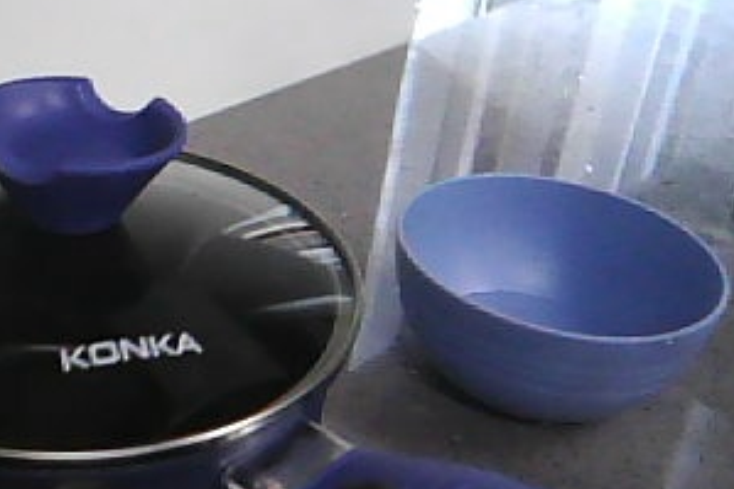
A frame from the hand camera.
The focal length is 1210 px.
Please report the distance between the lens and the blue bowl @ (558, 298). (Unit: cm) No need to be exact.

~61 cm

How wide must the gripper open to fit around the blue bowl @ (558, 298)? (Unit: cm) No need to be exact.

~13 cm

